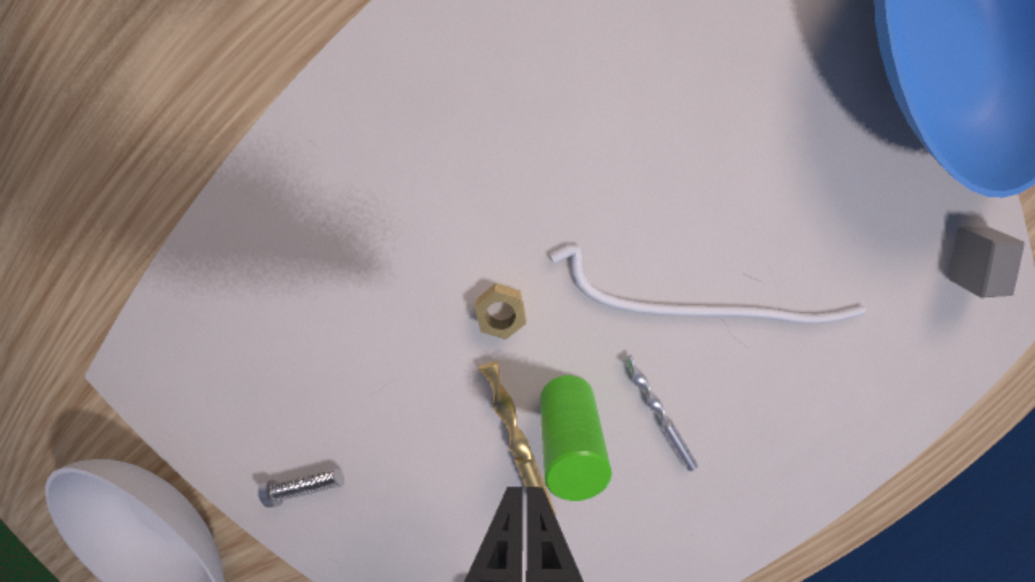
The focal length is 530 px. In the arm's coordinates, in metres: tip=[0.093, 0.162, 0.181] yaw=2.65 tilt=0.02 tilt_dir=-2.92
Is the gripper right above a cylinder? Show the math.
Cylinder: pixel (573, 440)
Going straight down, the gripper lands at: (522, 321)
Error right in the image ≈ 0.019 m
Error up in the image ≈ -0.026 m
Image right, in the arm's axes = (cos(yaw), sin(yaw)) = (cos(2.65), sin(2.65)) = (-0.882, 0.472)
Image up, in the arm's axes = (-sin(yaw), cos(yaw)) = (-0.472, -0.882)
Move = error right · image right + error up · image up = 0.019 · (-0.882, 0.472) + (-0.026) · (-0.472, -0.882) = (-0.004, 0.032) m
Goal = tip + move = (0.093, 0.162) + (-0.004, 0.032) = (0.089, 0.194) m
Distance to move = √((-0.004)² + 0.032²) = 0.032 m
Lined up (within 0.02 m)? 0.032 ≥ 0.02, so no
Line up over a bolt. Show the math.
Bolt: pixel (298, 487)
Going straight down, the gripper lands at: (522, 321)
Error right in the image ≈ -0.118 m
Error up in the image ≈ -0.094 m
Image right, in the arm's axes = (cos(yaw), sin(yaw)) = (cos(2.65), sin(2.65)) = (-0.882, 0.472)
Image up, in the arm's axes = (-sin(yaw), cos(yaw)) = (-0.472, -0.882)
Move = error right · image right + error up · image up = -0.118 · (-0.882, 0.472) + (-0.094) · (-0.472, -0.882) = (0.148, 0.027) m
Goal = tip + move = (0.093, 0.162) + (0.148, 0.027) = (0.241, 0.189) m
Distance to move = √(0.148² + 0.027²) = 0.150 m
Lined up before the move (within 0.02 m)? 0.150 ≥ 0.02, so no
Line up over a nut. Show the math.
Nut: pixel (495, 324)
Going straight down, the gripper lands at: (522, 321)
Error right in the image ≈ -0.011 m
Error up in the image ≈ 0.001 m
Image right, in the arm's axes = (cos(yaw), sin(yaw)) = (cos(2.65), sin(2.65)) = (-0.882, 0.472)
Image up, in the arm's axes = (-sin(yaw), cos(yaw)) = (-0.472, -0.882)
Move = error right · image right + error up · image up = -0.011 · (-0.882, 0.472) + 0.001 · (-0.472, -0.882) = (0.009, -0.006) m
Goal = tip + move = (0.093, 0.162) + (0.009, -0.006) = (0.102, 0.156) m
Distance to move = √(0.009² + (-0.006)²) = 0.011 m
Lined up before the move (within 0.02 m)? 0.011 < 0.02, so yes
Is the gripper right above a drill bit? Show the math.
Drill bit: pixel (518, 437)
Going straight down, the gripper lands at: (522, 321)
Error right in the image ≈ -0.001 m
Error up in the image ≈ -0.057 m
Image right, in the arm's axes = (cos(yaw), sin(yaw)) = (cos(2.65), sin(2.65)) = (-0.882, 0.472)
Image up, in the arm's axes = (-sin(yaw), cos(yaw)) = (-0.472, -0.882)
Move = error right · image right + error up · image up = -0.001 · (-0.882, 0.472) + (-0.057) · (-0.472, -0.882) = (0.028, 0.050) m
Goal = tip + move = (0.093, 0.162) + (0.028, 0.050) = (0.121, 0.212) m
Distance to move = √(0.028² + 0.050²) = 0.057 m
Lined up (within 0.02 m)? 0.057 ≥ 0.02, so no
